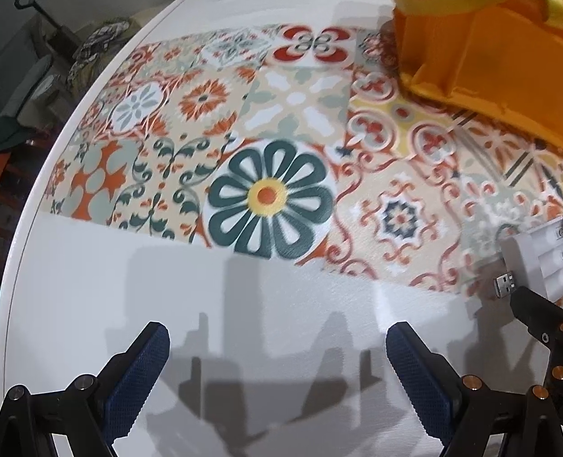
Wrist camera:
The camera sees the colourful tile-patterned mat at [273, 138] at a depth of 209 millimetres.
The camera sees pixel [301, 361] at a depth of 150 millimetres.
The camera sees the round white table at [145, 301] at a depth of 178 millimetres.
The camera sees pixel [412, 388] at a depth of 81 millimetres.
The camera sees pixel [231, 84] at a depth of 244 millimetres.
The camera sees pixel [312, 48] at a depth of 251 millimetres.
